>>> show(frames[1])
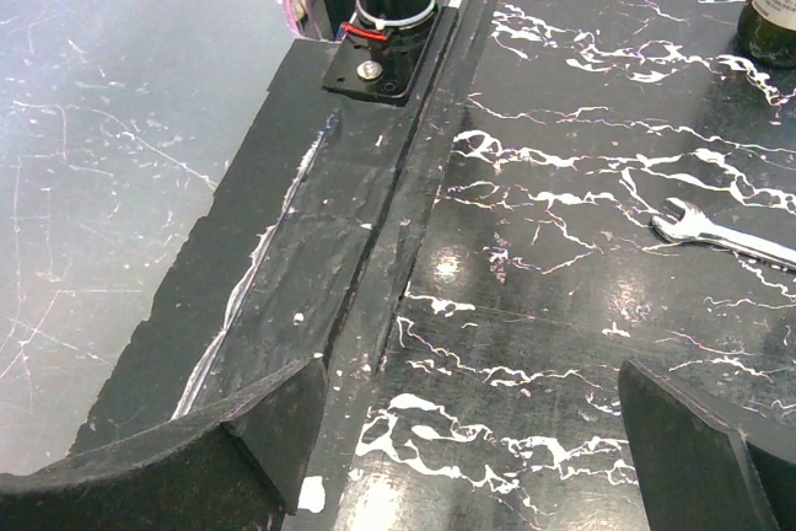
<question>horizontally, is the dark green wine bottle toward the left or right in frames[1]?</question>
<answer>right</answer>
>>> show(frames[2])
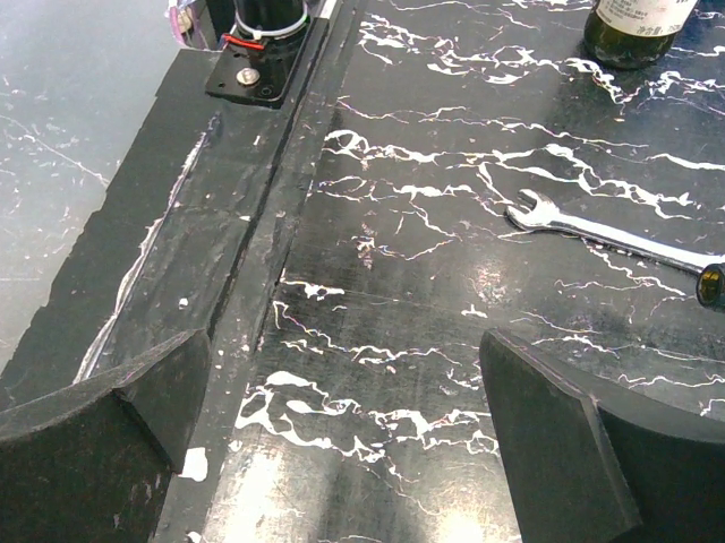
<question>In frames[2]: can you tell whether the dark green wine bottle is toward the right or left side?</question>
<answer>right</answer>
